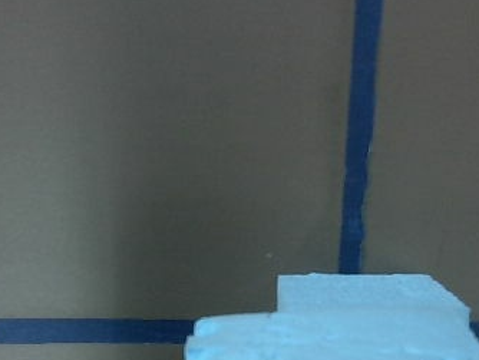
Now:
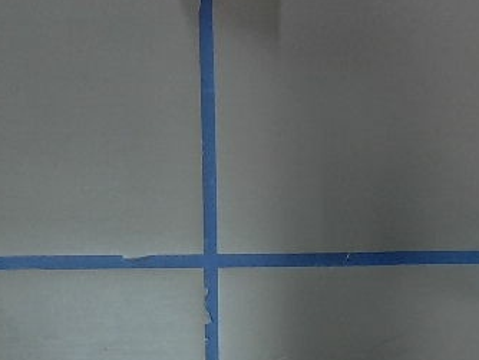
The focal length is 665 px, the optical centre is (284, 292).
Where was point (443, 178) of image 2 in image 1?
[173, 182]
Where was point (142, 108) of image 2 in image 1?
out of view
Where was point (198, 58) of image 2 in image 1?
out of view
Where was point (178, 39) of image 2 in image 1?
out of view
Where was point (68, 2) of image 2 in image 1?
out of view
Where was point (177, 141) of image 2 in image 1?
out of view
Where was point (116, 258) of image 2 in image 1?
out of view
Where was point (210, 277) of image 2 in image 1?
out of view
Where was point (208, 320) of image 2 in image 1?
out of view
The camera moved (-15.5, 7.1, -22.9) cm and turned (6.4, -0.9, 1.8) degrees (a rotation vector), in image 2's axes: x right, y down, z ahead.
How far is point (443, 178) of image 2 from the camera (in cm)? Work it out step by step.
Same point in image 1: (173, 182)
Lens distortion: small
Without the rotation = (173, 182) rotated by (-6.4, 0.9, -1.8) degrees = (183, 261)
Disparity in x = 183 − 443 = -260 px
Pixels from centre = 183 − 284 = -101 px
Depth = (focal length × move right − pixels from centre × move ahead) ÷ disparity = (665 × (-15.5) − (-101) × (-22.9)) ÷ (-260) = (-10307.5 − 2312.9) ÷ (-260) = -12620.4 ÷ (-260) = 48.5 cm
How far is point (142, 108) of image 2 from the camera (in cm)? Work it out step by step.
Same point in image 1: out of view, so can't triangulate
Depth ≈ 47.2 cm
